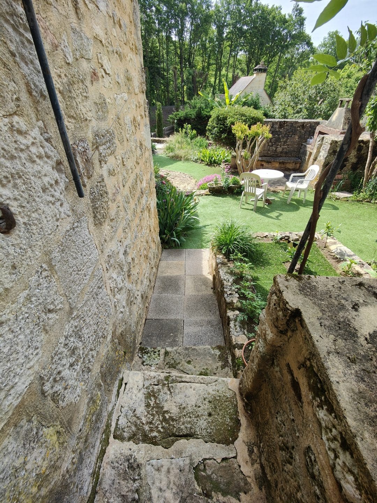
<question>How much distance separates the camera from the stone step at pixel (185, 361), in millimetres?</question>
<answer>2679</answer>
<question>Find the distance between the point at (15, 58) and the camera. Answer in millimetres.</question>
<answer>1294</answer>
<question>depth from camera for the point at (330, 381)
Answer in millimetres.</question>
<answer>1336</answer>
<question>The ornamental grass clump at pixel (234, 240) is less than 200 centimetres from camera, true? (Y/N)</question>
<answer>N</answer>
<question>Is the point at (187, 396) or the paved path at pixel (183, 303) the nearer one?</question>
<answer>point at (187, 396)</answer>
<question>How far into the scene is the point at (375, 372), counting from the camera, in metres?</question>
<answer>1.368</answer>
